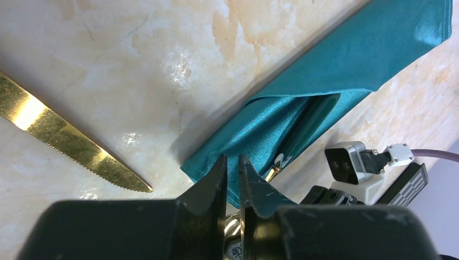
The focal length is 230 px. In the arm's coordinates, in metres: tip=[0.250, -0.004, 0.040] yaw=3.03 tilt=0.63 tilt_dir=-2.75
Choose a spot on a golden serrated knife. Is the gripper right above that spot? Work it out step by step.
Golden serrated knife: pixel (23, 109)
Where the gripper would land: (221, 147)
Gap right in the picture ~ -0.090 m
Gap up in the picture ~ 0.050 m
Picture right, in the arm's axes = (cos(yaw), sin(yaw)) = (cos(3.03), sin(3.03)) = (-0.994, 0.111)
Picture up, in the arm's axes = (-sin(yaw), cos(yaw)) = (-0.111, -0.994)
Move = gap right * picture right + gap up * picture up = -0.090 * (-0.994, 0.111) + 0.050 * (-0.111, -0.994) = (0.084, -0.060) m
New position = tip + move = (0.250, -0.004) + (0.084, -0.060) = (0.334, -0.064) m
Distance to move = sqrt(0.084**2 + (-0.060)**2) = 0.103 m
Lined up (within 0.02 m)? 0.103 >= 0.02, so no
